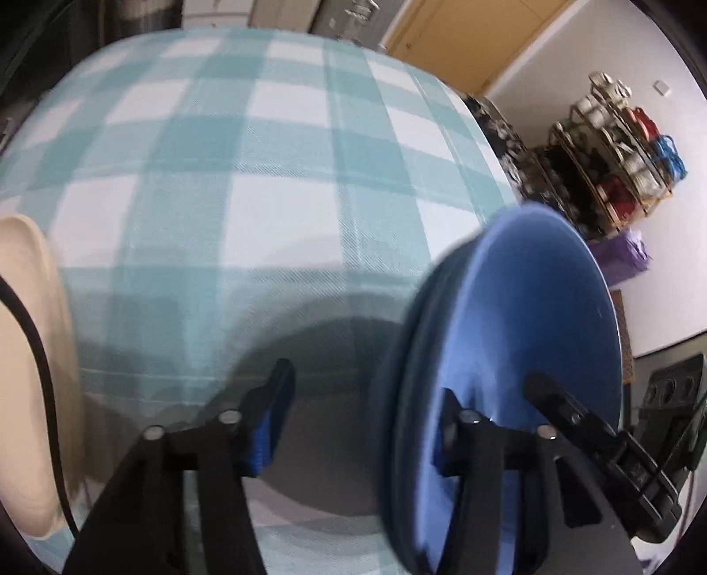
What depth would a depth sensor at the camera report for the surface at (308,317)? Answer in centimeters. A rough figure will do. Roughly 16 centimetres.
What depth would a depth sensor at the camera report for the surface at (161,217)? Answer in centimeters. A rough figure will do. Roughly 14 centimetres.
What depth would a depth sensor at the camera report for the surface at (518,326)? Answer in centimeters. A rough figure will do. Roughly 14 centimetres.
